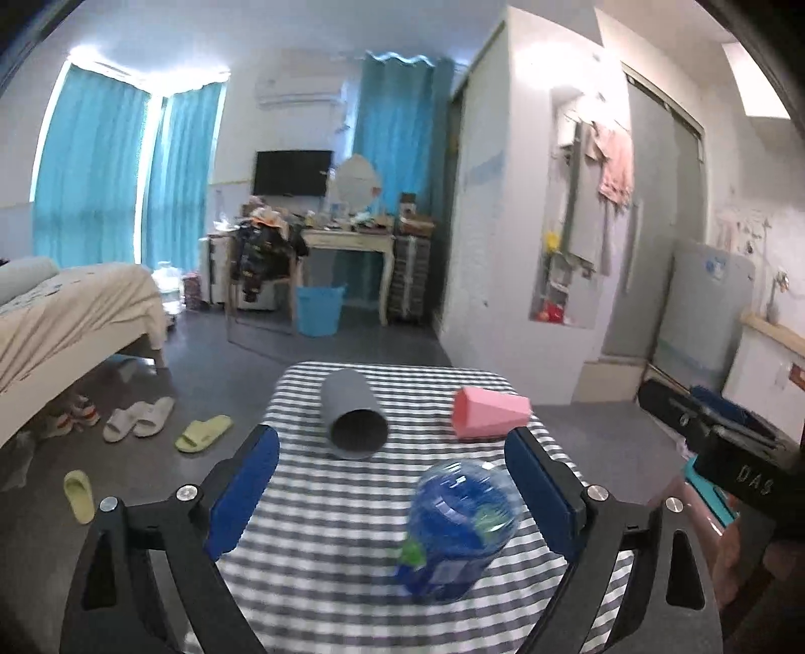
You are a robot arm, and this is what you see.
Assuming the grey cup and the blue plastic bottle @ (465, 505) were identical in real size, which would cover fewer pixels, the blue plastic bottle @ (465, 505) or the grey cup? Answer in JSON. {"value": "the grey cup"}
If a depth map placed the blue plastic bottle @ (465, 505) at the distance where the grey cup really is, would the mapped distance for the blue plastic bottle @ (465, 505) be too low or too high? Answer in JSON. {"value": "too high"}
